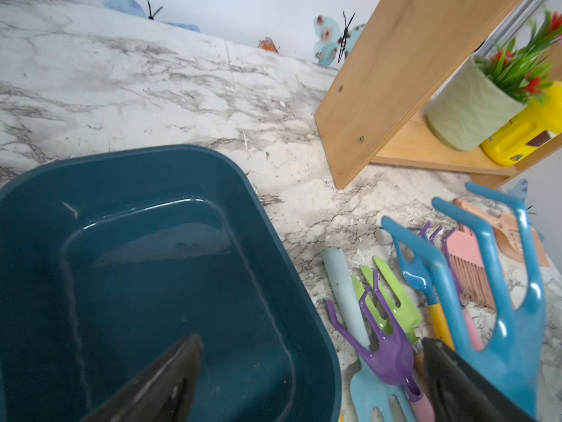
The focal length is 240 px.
Q: Wrist camera view: which way, up or down, to aim the gripper at the storage box at [122, 172]? Return JSON.
A: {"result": "up"}
Q: Distance the end effector must still advance to draw level with the storage box at [122, 172] (mm)? Return JSON.
A: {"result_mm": 127}
Q: Looking at the image, how far left or right of the fingertips is the storage box at [122, 172] (mm)? Return JSON. Count right as positive.
A: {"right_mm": -154}
